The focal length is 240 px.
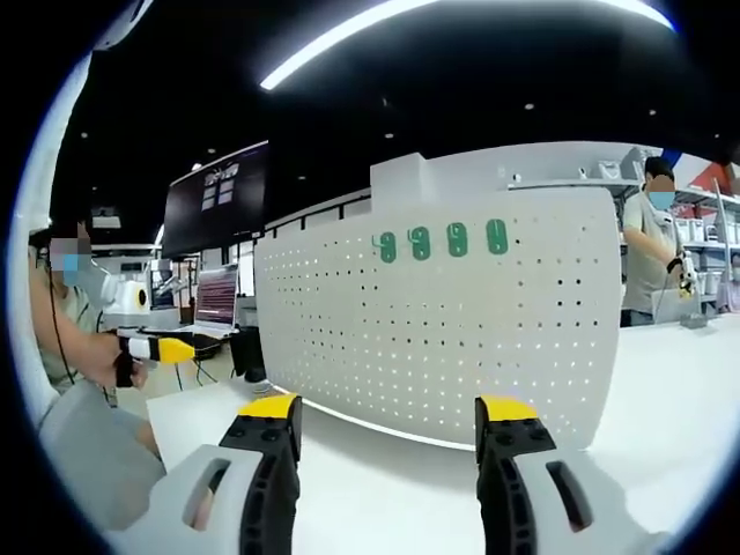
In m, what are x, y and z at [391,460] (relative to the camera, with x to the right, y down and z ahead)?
(0.013, 0.266, 0.297)

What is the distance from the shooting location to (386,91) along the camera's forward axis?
1863mm

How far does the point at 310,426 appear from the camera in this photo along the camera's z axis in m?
0.393

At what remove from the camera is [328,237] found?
1.368 ft

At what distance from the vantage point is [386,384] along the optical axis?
371 mm

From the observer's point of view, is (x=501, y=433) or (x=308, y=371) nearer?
(x=501, y=433)

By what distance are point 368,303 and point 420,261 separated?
107mm

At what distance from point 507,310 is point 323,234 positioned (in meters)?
0.324

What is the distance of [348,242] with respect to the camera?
39.4 centimetres

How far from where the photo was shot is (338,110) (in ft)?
6.894

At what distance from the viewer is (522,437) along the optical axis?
0.198 feet

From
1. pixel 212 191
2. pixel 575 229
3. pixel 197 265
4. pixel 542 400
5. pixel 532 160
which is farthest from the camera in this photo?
pixel 197 265

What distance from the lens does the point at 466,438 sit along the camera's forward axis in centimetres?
30.2

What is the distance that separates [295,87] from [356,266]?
2435mm

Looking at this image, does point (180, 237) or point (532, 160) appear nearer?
point (180, 237)

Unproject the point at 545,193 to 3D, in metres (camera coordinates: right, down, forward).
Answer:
(0.200, -0.111, 0.238)

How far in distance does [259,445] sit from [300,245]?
43.9 centimetres
